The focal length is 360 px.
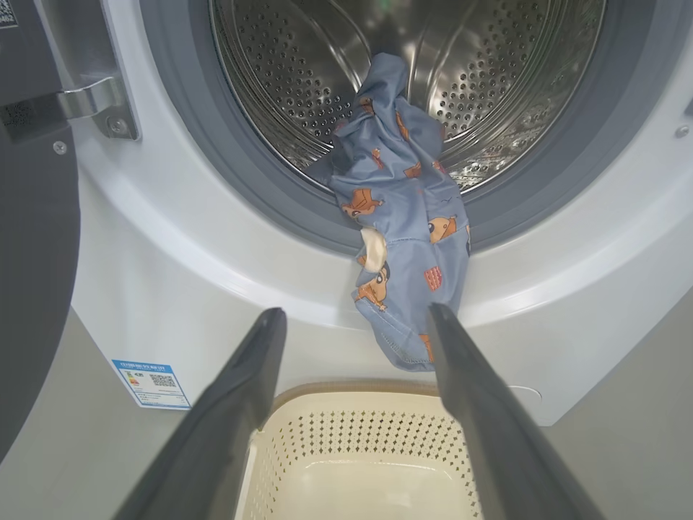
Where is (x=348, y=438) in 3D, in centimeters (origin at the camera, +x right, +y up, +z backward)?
(0.3, -22.2, -44.3)

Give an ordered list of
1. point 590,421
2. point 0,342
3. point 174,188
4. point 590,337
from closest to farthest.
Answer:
point 0,342
point 174,188
point 590,337
point 590,421

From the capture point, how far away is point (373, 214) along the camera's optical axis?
0.30m

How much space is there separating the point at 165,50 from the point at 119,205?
0.12 metres

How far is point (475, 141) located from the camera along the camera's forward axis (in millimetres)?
542

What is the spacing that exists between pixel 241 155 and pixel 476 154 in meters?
0.41

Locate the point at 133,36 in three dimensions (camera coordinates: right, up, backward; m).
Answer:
(-0.122, 0.128, -0.201)

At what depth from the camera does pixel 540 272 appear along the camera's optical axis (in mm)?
312

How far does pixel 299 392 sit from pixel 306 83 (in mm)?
429

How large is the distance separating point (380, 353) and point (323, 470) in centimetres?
19.6

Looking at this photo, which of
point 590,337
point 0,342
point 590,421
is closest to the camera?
point 0,342

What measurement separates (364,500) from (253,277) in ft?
1.04

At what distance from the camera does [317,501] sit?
43.0 cm

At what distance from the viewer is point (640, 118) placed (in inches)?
8.58

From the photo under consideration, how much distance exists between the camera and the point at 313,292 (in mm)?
338

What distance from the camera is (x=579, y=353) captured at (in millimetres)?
366

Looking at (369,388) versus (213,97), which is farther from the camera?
(369,388)

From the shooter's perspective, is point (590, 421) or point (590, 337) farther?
point (590, 421)

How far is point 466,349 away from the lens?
8.0 cm

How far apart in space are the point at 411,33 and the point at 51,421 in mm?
711

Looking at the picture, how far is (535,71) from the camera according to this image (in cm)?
48.3

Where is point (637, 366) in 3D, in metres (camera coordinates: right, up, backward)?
(0.487, -0.179, -0.558)
